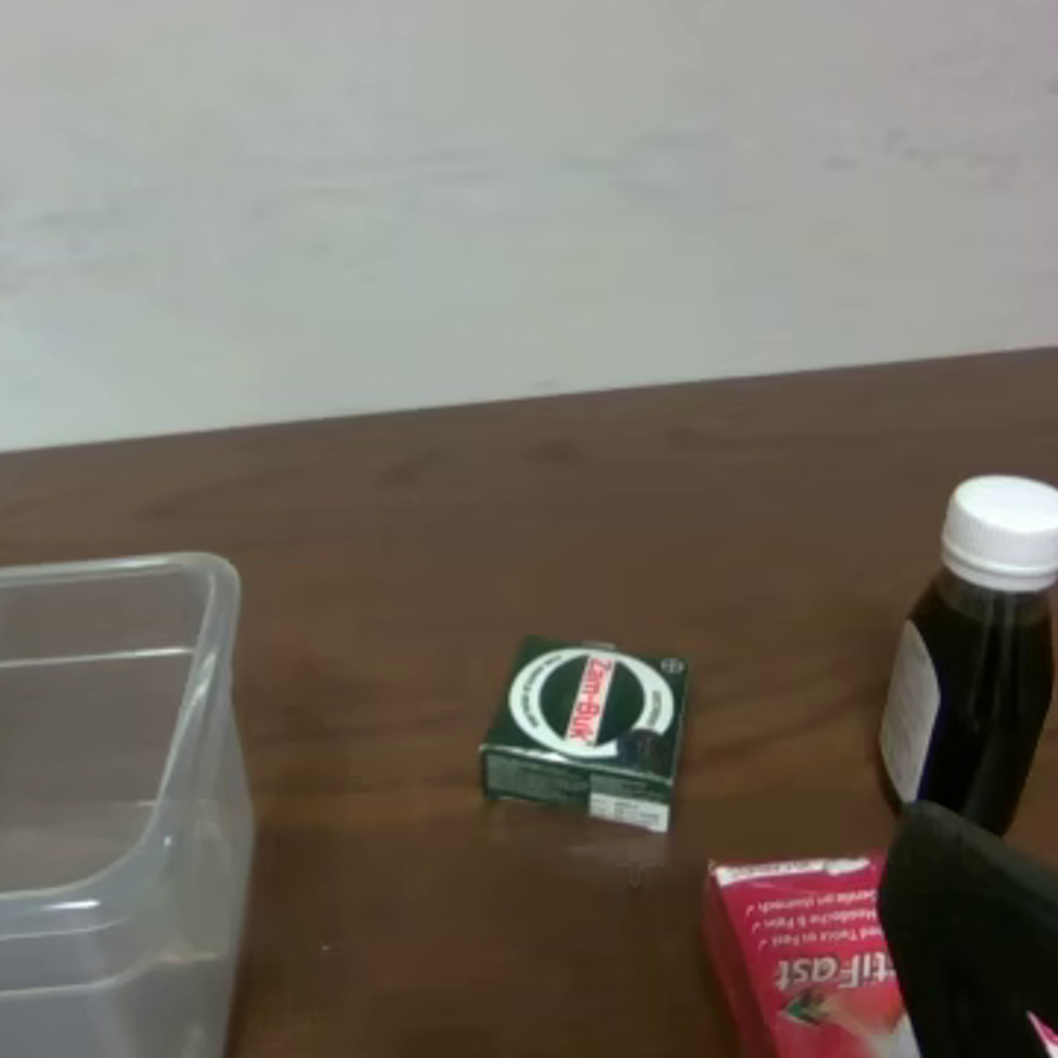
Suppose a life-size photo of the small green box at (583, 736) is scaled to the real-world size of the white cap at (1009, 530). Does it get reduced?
yes

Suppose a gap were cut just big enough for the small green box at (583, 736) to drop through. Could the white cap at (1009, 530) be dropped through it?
yes

